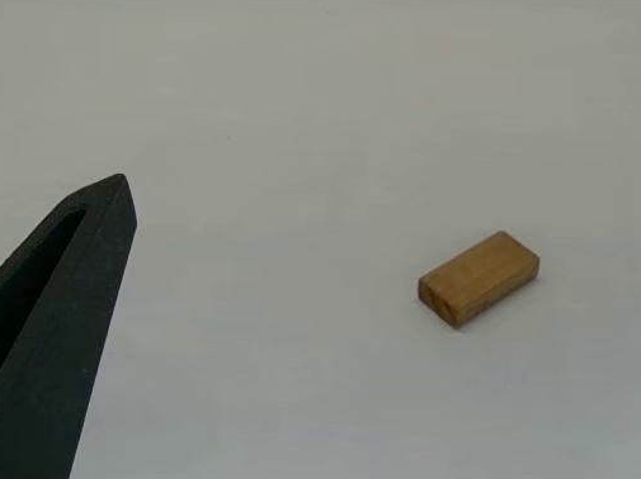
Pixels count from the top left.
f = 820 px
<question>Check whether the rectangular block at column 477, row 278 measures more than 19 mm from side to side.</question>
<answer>yep</answer>
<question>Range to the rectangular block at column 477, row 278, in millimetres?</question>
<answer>432 mm</answer>
